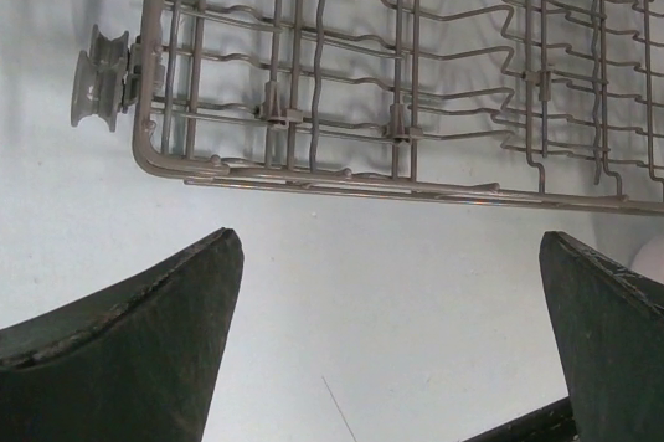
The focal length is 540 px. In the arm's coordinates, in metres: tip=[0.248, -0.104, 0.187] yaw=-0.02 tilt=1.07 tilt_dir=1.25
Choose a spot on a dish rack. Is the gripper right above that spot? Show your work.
Dish rack: pixel (438, 39)
Where the gripper would land: (239, 237)
Error right in the image ≈ 0.136 m
Error up in the image ≈ 0.142 m
Image right, in the arm's axes = (cos(yaw), sin(yaw)) = (cos(-0.02), sin(-0.02)) = (1.000, -0.020)
Image up, in the arm's axes = (-sin(yaw), cos(yaw)) = (0.020, 1.000)
Move = error right × image right + error up × image up = 0.136 × (1.000, -0.020) + 0.142 × (0.020, 1.000) = (0.139, 0.139) m
Goal = tip + move = (0.248, -0.104) + (0.139, 0.139) = (0.387, 0.035) m
Distance to move = √(0.139² + 0.139²) = 0.197 m
Lined up (within 0.02 m)? 0.197 ≥ 0.02, so no
